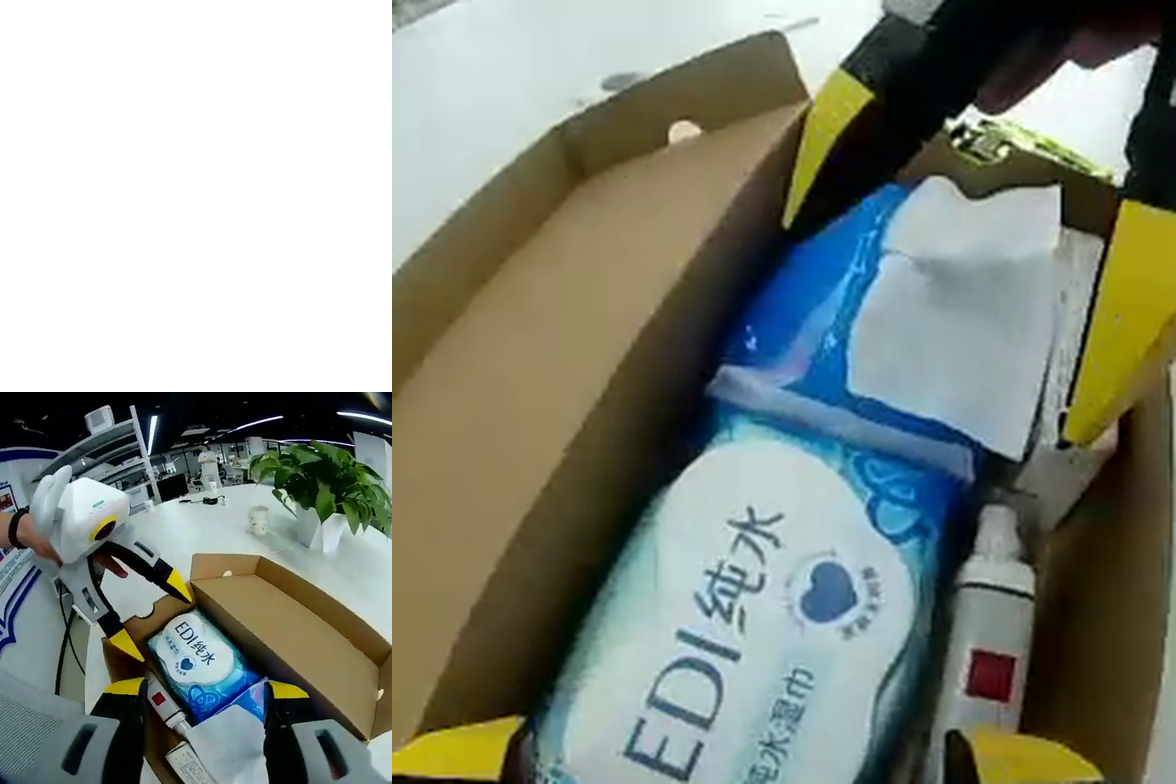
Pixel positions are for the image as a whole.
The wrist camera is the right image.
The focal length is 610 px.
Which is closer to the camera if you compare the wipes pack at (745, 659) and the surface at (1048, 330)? The wipes pack at (745, 659)
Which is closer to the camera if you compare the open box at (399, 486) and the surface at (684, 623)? The surface at (684, 623)
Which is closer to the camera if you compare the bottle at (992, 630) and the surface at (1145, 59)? The bottle at (992, 630)
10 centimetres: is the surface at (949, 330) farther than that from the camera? Yes
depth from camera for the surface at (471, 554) Approx. 13 centimetres
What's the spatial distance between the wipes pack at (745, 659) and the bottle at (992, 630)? Approx. 9 centimetres
